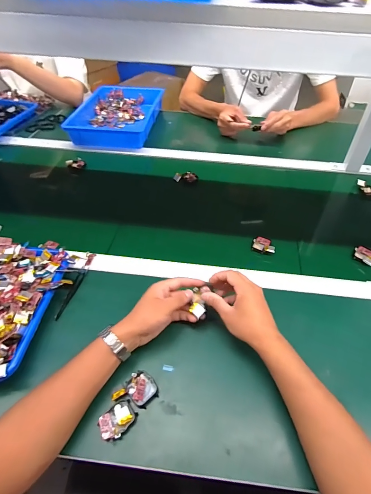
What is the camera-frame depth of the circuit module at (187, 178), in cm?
80.1
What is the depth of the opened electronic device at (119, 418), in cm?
40.2
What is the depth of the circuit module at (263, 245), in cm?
63.2
